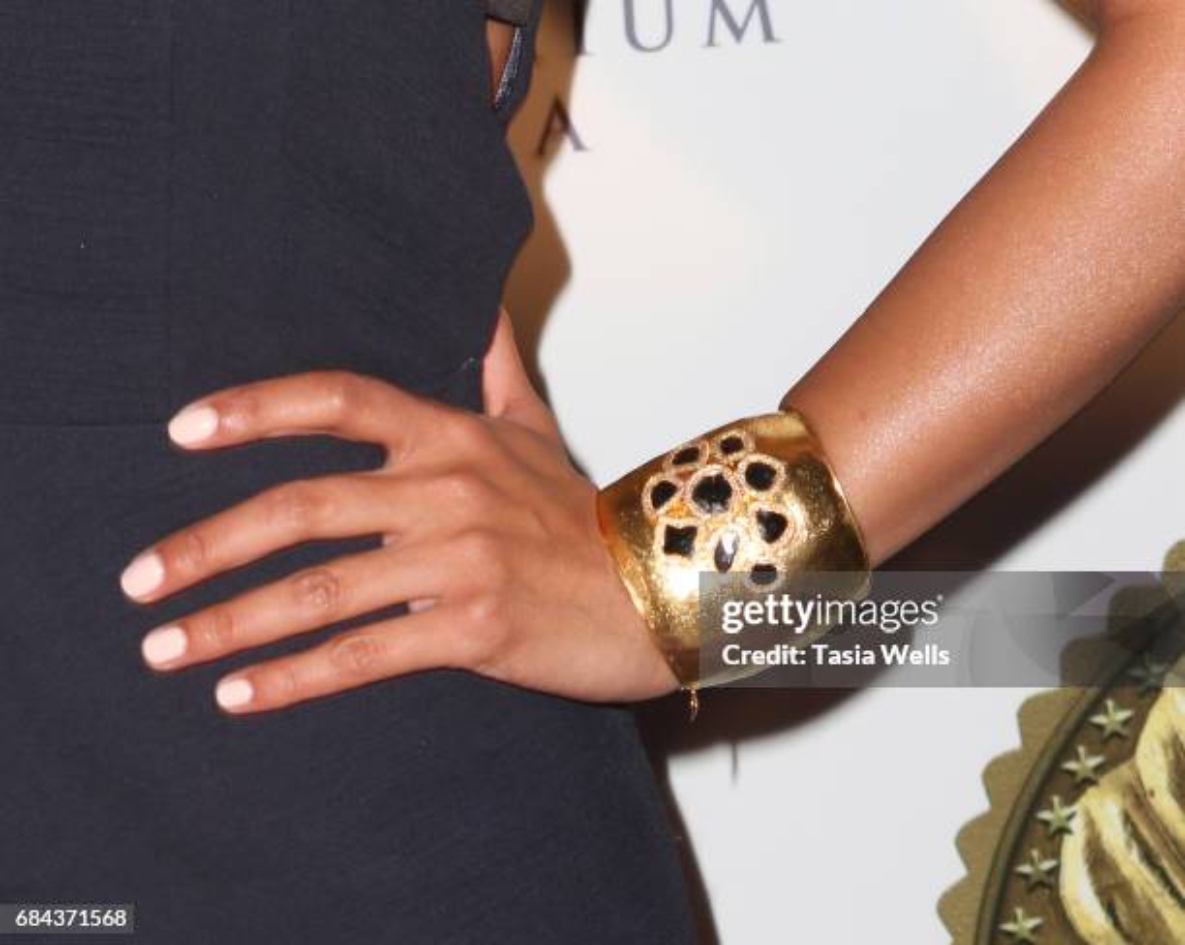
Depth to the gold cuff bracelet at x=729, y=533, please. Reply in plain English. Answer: Its depth is about 30.2 inches.
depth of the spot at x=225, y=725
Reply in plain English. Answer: The spot at x=225, y=725 sits about 26.6 inches away.
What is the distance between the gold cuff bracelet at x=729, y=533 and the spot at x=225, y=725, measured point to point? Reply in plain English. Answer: Looks like 6.7 inches.
